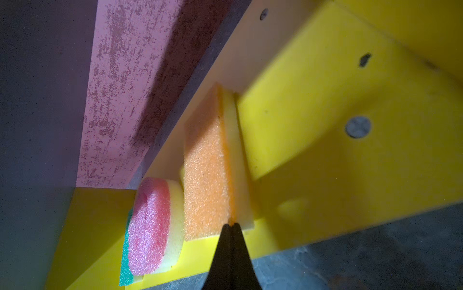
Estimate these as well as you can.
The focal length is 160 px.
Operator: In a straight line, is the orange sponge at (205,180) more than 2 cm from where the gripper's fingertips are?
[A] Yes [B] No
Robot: A
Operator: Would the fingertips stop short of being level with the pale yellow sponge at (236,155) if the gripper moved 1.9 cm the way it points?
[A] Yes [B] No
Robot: A
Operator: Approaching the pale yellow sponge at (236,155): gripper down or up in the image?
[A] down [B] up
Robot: B
